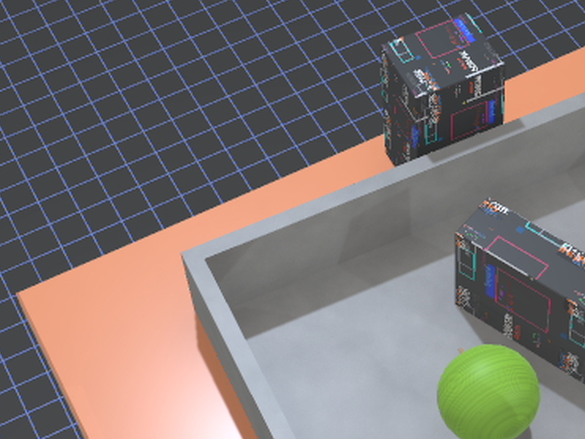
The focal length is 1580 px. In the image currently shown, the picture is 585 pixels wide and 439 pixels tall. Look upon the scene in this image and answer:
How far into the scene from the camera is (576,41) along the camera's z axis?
95.15 inches

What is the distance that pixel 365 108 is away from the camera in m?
2.370

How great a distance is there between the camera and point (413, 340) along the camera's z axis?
46.28 inches

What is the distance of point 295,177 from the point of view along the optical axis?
1284 millimetres

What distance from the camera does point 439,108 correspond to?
117.5cm

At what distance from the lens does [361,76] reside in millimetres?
2409

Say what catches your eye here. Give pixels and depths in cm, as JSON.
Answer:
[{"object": "box", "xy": [571, 310], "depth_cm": 108.2}]
